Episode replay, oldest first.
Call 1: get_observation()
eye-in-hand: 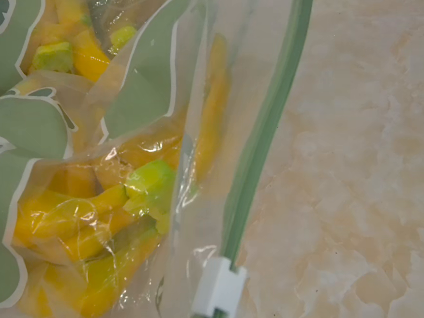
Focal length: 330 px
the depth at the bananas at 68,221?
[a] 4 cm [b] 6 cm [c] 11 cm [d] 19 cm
[d] 19 cm
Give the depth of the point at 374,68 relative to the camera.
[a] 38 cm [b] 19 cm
[a] 38 cm
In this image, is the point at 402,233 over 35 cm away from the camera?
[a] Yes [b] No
[b] No
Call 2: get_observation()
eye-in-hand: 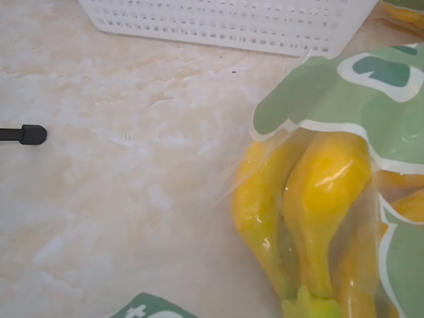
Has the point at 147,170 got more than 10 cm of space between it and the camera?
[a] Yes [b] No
[a] Yes
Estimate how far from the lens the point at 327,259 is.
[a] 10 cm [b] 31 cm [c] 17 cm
[c] 17 cm
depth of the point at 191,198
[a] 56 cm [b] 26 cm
[b] 26 cm
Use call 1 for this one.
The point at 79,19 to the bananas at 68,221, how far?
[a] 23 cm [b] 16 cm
[a] 23 cm
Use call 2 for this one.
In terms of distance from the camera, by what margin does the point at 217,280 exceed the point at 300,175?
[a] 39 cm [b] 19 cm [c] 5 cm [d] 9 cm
[c] 5 cm
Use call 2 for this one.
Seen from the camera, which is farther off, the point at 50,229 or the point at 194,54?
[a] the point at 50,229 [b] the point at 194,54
[b] the point at 194,54
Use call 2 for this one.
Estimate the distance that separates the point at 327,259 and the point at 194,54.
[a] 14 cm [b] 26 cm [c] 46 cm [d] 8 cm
[b] 26 cm
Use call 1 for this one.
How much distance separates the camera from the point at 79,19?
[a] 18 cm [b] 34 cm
[b] 34 cm
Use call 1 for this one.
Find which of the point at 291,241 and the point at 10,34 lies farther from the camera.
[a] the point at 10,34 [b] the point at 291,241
[a] the point at 10,34
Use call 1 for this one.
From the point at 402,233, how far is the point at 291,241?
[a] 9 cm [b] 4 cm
[a] 9 cm
